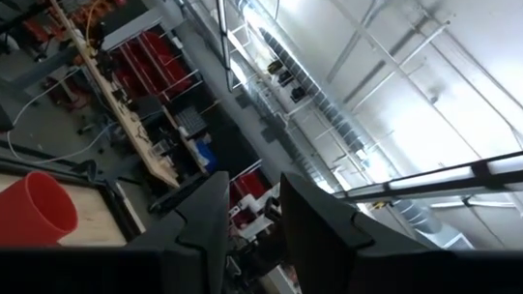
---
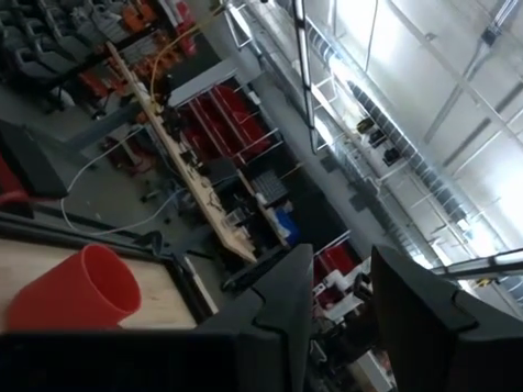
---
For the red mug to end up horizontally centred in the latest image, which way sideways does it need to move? Right.
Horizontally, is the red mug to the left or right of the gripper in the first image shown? Left.
